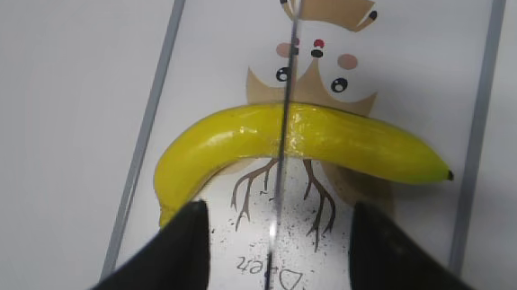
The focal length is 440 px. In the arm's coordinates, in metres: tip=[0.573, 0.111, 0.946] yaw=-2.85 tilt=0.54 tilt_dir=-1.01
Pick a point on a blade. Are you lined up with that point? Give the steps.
Blade: at (292, 52)
Where the gripper would land: (317, 211)
Offset right in the image ≈ -0.016 m
Offset up in the image ≈ 0.106 m
Image right, in the arm's axes = (cos(yaw), sin(yaw)) = (cos(-2.85), sin(-2.85)) = (-0.958, -0.287)
Image up, in the arm's axes = (-sin(yaw), cos(yaw)) = (0.287, -0.958)
Move = offset right * image right + offset up * image up = -0.016 * (-0.958, -0.287) + 0.106 * (0.287, -0.958) = (0.046, -0.097) m
Goal = tip + move = (0.573, 0.111) + (0.046, -0.097) = (0.619, 0.014) m
Length of the move = sqrt(0.046^2 + (-0.097)^2) = 0.107 m
Lined up (within 0.02 m)? 0.107 >= 0.02, so no
